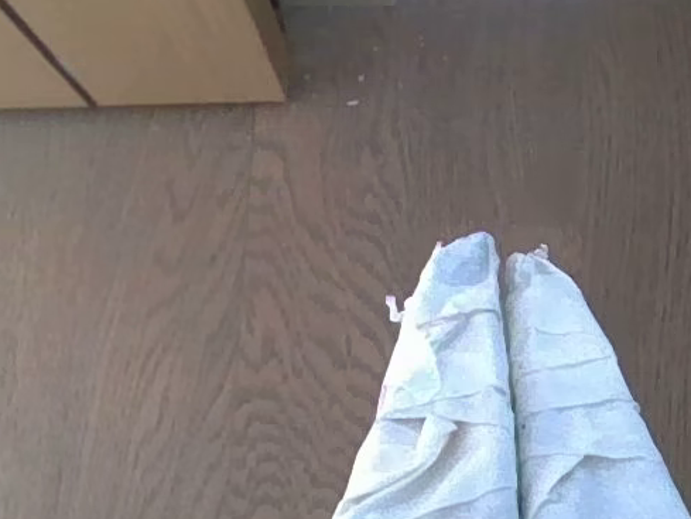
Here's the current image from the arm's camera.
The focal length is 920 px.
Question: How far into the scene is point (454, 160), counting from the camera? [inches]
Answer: 28.9 inches

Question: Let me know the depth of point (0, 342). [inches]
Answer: 28.7 inches

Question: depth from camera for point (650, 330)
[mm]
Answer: 682 millimetres

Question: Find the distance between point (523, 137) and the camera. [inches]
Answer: 28.9 inches

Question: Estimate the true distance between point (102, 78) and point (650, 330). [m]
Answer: 0.452 metres

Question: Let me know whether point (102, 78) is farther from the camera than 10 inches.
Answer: Yes

